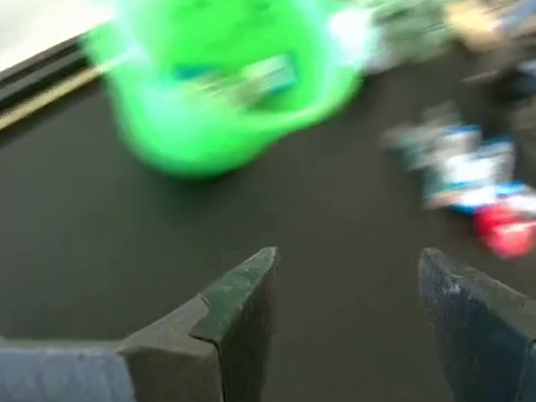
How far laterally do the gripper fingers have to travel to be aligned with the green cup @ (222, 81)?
For the green cup @ (222, 81): 3.9 in to the left.

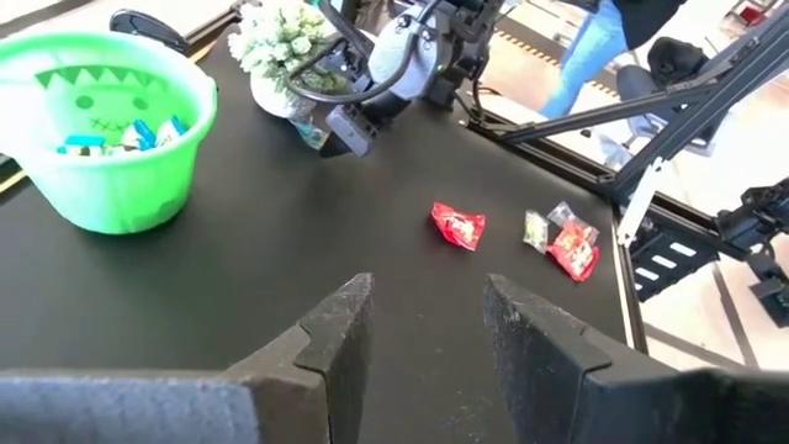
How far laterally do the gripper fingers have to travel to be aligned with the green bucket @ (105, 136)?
For the green bucket @ (105, 136): 12.2 in to the left.

